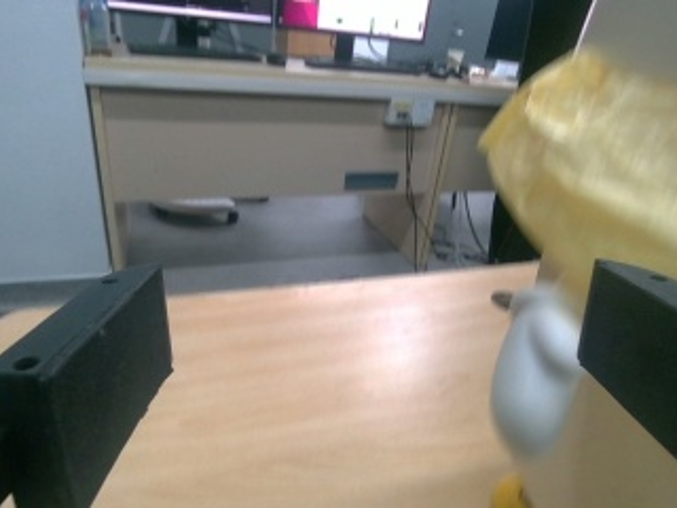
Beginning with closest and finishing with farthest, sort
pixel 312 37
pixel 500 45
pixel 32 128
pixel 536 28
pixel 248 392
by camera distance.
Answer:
pixel 248 392, pixel 32 128, pixel 536 28, pixel 312 37, pixel 500 45

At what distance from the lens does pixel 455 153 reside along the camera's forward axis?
1.71m

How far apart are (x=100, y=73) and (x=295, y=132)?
1.886 feet

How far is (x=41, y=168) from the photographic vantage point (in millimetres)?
1247

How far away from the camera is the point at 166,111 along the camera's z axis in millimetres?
1314

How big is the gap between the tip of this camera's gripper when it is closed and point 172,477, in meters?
0.26

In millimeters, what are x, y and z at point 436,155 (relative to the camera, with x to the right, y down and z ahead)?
(358, -360, 1687)

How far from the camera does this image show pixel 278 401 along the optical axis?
37.2 cm

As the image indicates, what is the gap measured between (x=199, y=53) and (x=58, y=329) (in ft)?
5.48

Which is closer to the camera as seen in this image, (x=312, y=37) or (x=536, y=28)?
(x=536, y=28)

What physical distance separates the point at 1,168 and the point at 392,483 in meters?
1.37

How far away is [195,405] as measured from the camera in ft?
1.17

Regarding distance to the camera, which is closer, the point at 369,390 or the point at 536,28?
the point at 369,390

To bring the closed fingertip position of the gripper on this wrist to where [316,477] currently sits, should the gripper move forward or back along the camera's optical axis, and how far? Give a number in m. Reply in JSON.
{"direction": "forward", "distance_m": 0.200}

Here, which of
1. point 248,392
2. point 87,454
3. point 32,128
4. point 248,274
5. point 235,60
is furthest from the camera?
point 248,274

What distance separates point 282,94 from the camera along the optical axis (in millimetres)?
1401

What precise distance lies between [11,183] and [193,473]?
1.28m

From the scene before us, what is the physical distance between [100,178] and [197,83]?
1.320 ft

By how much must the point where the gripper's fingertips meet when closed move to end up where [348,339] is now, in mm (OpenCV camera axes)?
(2, 79, 345)

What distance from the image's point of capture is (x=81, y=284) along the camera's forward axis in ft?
4.70

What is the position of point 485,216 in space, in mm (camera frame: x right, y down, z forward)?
(634, -161, 2004)

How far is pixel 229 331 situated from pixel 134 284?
0.38 m

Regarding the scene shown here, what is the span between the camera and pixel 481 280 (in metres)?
0.61

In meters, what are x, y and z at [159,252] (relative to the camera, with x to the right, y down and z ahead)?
(-0.697, -0.004, 1.761)

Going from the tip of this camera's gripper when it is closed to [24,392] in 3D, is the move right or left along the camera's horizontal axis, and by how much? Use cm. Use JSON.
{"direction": "left", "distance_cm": 4.7}

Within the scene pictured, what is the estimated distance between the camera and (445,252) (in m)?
2.03

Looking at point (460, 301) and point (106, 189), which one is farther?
point (106, 189)
